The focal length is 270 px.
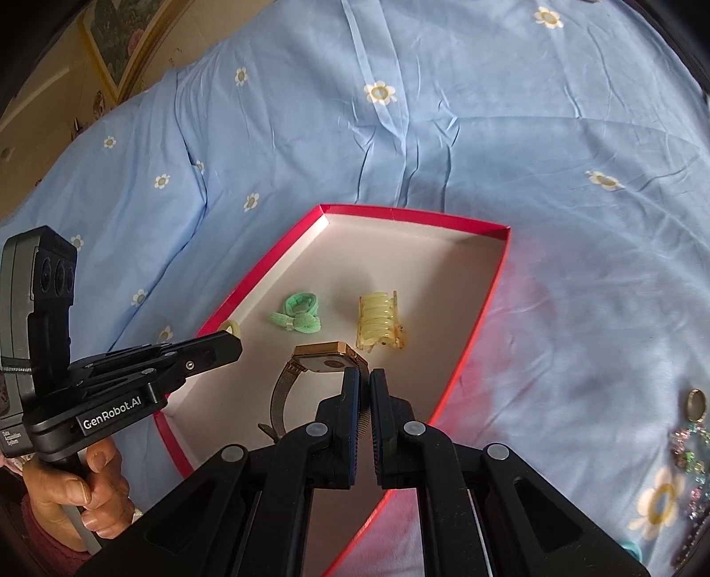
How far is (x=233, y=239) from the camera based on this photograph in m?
0.44

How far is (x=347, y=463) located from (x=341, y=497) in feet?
0.29

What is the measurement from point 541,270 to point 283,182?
0.45 meters

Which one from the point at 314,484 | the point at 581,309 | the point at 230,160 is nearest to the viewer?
the point at 314,484

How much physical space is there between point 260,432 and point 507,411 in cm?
16.4

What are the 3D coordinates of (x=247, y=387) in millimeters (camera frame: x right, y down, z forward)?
(-92, 67, 202)

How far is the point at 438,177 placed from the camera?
0.962ft

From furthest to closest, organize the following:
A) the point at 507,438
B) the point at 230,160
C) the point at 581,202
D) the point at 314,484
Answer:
the point at 230,160 → the point at 581,202 → the point at 507,438 → the point at 314,484

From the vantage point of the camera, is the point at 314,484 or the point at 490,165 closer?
the point at 314,484

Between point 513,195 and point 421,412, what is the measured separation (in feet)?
0.72

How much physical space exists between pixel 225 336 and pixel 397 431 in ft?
0.42

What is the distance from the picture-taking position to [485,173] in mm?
264

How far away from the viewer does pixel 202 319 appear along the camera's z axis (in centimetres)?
33.0

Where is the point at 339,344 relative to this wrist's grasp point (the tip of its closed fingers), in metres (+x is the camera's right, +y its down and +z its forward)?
(-0.012, -0.017, 0.003)

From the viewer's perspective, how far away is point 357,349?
0.628ft

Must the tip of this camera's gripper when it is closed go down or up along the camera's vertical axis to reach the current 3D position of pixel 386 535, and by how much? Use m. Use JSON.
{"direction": "down", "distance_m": 0.086}

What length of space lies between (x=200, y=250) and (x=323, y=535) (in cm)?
55.1

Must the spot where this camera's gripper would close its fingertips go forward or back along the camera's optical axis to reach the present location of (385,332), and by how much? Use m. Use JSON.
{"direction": "forward", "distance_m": 0.035}

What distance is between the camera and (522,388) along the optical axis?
5.27 inches

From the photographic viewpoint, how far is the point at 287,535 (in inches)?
1.57

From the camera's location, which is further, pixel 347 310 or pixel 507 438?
pixel 347 310

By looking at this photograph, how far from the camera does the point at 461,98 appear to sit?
0.28 metres

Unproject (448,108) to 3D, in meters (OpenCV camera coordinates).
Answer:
(0.123, -0.276, 0.297)

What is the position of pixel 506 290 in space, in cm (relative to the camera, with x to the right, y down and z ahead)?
(10.9, -1.1, 18.3)

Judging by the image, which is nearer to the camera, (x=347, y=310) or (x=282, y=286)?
(x=347, y=310)

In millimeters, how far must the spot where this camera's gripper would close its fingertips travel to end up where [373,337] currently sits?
43

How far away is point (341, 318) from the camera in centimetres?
21.6
